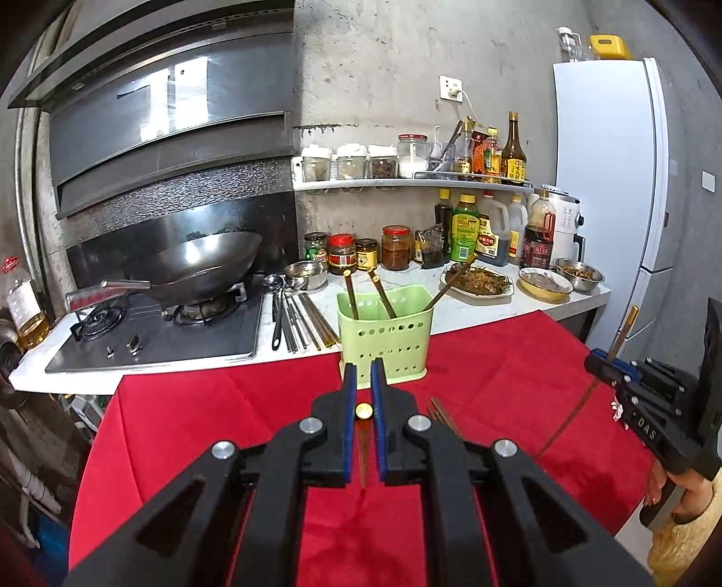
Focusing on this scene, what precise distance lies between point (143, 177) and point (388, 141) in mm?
757

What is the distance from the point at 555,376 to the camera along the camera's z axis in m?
0.41

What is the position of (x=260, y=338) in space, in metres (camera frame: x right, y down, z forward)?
(-0.210, 0.072, 0.558)

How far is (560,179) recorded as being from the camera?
2.899ft

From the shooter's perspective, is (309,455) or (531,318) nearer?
(309,455)

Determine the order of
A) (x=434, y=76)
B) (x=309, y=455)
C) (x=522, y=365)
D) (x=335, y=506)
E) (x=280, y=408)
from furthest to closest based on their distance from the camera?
(x=434, y=76)
(x=522, y=365)
(x=280, y=408)
(x=335, y=506)
(x=309, y=455)

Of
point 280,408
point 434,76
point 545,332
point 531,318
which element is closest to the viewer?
point 280,408

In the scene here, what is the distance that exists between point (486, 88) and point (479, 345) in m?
0.91

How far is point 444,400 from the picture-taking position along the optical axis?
0.40 meters

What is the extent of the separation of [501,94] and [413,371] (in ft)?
3.38

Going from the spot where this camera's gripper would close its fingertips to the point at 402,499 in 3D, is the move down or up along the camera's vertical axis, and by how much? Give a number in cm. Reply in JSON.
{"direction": "down", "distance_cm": 19.1}

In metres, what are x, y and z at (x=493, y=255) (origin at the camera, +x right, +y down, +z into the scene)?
(0.468, -0.171, 0.893)

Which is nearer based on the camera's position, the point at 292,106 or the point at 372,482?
the point at 372,482

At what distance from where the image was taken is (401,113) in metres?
0.71

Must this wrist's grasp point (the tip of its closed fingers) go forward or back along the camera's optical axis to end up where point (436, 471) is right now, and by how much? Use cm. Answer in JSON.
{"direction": "back", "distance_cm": 7.7}

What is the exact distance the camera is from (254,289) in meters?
0.74

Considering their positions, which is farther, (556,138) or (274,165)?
(556,138)

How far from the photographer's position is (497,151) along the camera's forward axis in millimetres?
738

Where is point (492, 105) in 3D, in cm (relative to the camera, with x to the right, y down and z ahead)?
(48.2, -72.1, 73.6)

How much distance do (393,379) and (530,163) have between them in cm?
104.2

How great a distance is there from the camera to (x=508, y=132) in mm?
795

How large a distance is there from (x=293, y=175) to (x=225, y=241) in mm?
270

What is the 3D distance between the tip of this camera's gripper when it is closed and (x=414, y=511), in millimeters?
239

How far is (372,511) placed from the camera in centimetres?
25.0

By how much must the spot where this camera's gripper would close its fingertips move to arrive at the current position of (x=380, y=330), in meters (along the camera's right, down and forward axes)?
(0.027, 0.001, 0.253)

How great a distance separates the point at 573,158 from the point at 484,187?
0.55m

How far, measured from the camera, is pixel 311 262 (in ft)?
2.59
